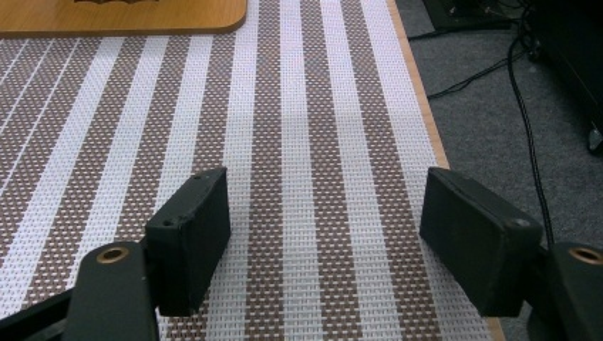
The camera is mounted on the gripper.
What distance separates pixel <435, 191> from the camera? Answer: 8.3 centimetres
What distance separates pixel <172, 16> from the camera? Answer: 16.1 centimetres
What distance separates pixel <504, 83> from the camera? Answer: 106.5 centimetres
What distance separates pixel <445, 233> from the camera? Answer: 7.9 centimetres
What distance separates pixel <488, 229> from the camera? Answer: 6.5 centimetres
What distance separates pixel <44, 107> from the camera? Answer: 13.3 centimetres
